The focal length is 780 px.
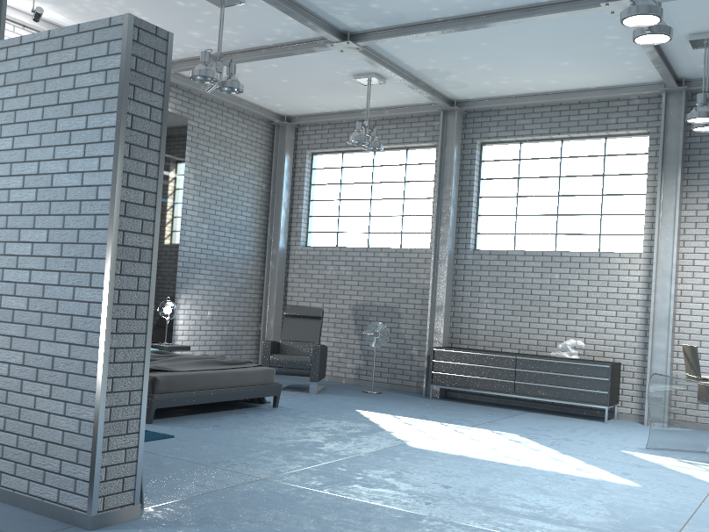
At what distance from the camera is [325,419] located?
7.75m

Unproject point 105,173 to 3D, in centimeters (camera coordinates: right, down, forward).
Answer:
(-122, -45, 377)

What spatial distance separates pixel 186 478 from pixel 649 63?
22.2 ft

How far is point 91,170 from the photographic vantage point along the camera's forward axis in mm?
3826

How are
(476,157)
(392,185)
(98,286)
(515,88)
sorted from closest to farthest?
(98,286)
(515,88)
(476,157)
(392,185)

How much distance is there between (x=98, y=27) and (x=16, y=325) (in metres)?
1.60

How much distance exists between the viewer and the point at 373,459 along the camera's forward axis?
5.88 metres

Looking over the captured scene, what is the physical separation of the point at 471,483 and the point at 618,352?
16.0 feet

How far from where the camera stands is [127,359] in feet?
12.5

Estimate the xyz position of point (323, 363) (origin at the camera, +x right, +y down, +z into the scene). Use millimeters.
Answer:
(-410, 1282, 10161)

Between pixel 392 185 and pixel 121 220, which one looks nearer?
pixel 121 220

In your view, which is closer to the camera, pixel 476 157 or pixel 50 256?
pixel 50 256

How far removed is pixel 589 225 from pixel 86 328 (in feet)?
25.1

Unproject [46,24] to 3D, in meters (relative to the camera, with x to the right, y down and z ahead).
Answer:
(-3.32, -2.61, 8.33)

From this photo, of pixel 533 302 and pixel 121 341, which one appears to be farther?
pixel 533 302

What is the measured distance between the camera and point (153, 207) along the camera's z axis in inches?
155

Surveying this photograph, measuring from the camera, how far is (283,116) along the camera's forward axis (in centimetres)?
1201

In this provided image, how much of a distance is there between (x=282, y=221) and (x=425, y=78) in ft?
11.2

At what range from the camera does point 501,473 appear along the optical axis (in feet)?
18.8

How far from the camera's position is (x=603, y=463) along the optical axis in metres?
6.46

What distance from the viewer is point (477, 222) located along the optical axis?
35.3 feet

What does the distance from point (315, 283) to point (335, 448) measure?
577 cm

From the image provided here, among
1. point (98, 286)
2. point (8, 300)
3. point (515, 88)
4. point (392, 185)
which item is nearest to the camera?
point (98, 286)
